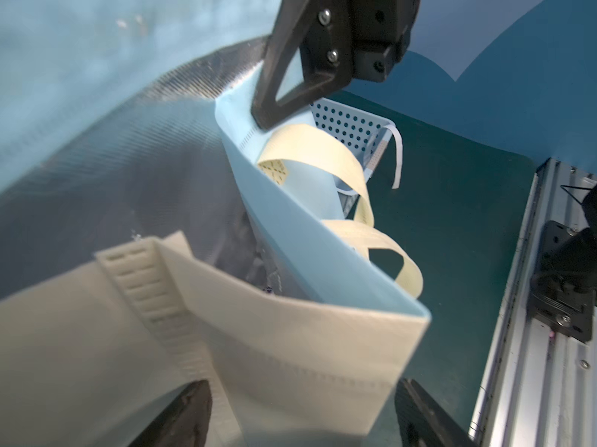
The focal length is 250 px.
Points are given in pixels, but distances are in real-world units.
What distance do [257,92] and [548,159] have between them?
0.675m

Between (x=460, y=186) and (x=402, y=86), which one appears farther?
(x=402, y=86)

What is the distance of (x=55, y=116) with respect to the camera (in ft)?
0.214

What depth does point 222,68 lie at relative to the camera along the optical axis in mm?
136

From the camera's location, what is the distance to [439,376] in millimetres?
269

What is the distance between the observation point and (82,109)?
7.1 cm

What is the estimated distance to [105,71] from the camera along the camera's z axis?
0.243ft

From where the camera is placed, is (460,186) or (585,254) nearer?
(585,254)

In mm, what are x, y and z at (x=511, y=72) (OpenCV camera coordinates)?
(421, -278, 509)

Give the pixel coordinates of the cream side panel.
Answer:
(280, 348)

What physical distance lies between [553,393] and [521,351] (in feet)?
0.149

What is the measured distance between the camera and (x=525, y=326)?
1.011 ft

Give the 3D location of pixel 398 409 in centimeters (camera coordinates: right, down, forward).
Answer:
(3.6, 6.2, 8.4)

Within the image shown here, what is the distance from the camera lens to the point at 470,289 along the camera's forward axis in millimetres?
337

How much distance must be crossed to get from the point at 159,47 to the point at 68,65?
0.113 ft

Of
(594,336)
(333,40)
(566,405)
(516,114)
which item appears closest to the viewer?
(333,40)

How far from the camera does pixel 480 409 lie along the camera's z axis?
0.824 ft

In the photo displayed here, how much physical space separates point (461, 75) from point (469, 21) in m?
0.086
